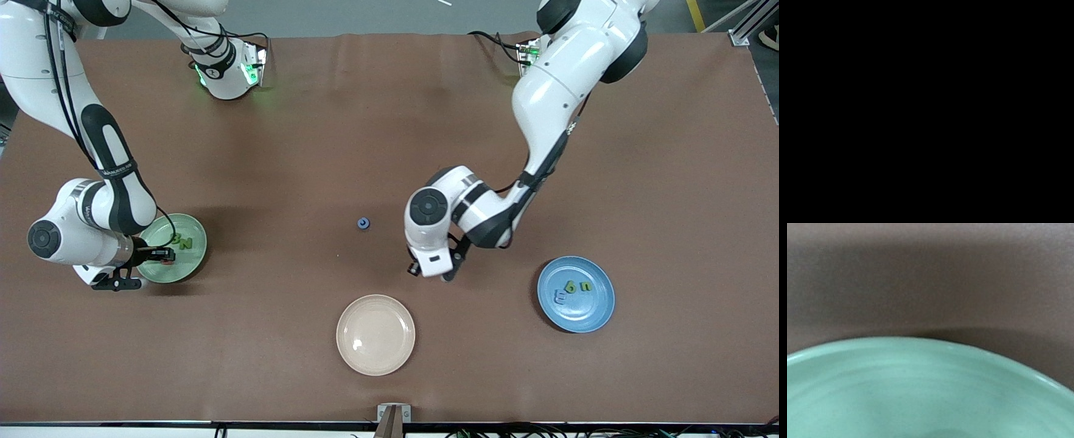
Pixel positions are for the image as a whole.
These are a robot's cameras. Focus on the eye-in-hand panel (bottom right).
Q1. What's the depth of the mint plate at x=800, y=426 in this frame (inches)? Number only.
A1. 6.1

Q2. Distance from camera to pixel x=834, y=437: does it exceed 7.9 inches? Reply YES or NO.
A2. NO

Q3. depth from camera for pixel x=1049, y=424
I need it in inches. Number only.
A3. 5.3

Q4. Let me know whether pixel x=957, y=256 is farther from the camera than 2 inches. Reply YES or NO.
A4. YES

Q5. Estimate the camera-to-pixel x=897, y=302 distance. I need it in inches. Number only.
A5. 5.7

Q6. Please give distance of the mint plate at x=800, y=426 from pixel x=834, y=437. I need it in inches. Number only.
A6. 0.5

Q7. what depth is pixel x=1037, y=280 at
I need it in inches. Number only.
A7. 5.3

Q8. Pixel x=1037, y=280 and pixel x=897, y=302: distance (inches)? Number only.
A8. 2.0

